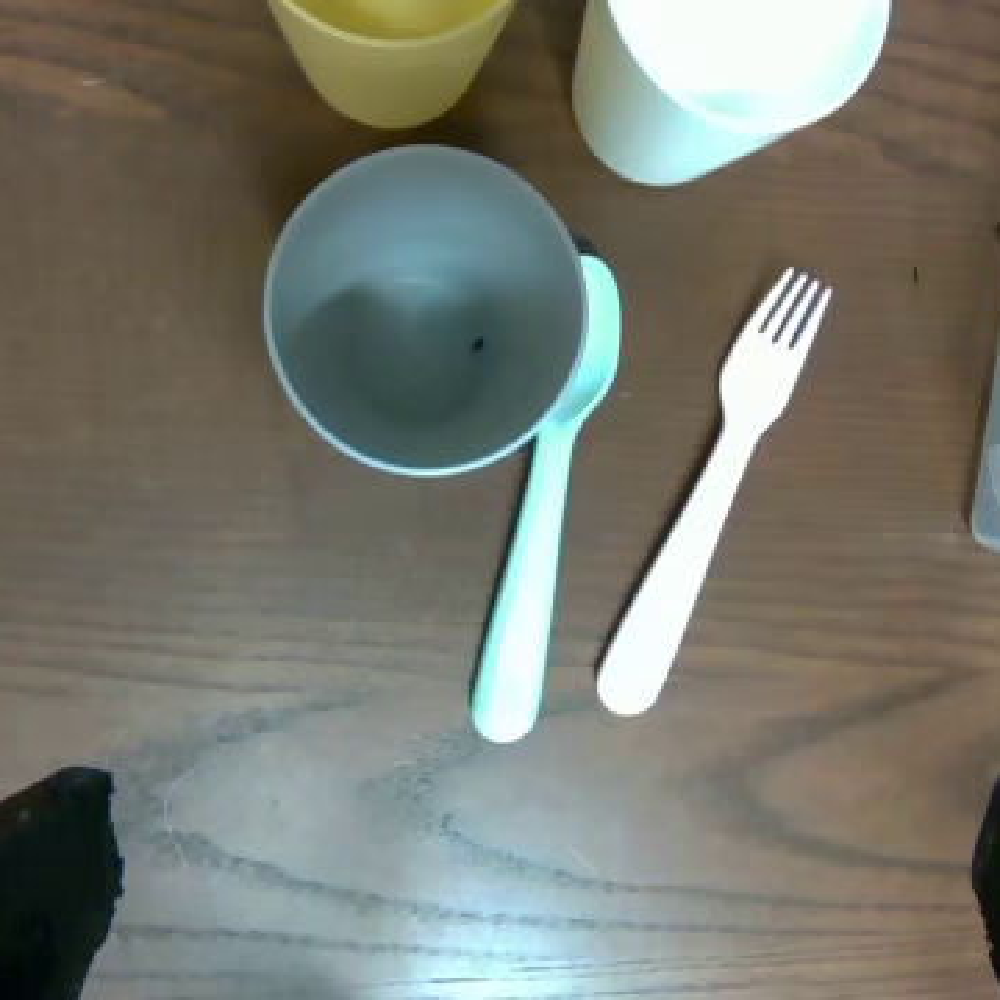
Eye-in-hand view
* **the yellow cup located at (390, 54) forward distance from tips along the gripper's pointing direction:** 17.3 cm
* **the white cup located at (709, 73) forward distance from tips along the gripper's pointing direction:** 17.2 cm
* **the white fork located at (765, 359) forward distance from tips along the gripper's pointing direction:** 23.0 cm
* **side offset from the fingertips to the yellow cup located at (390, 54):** 3.4 cm to the left
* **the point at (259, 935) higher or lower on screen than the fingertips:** lower
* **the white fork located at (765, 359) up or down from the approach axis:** down
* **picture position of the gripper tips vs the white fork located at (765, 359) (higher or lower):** lower
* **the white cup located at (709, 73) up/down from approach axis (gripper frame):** 7.0 cm up
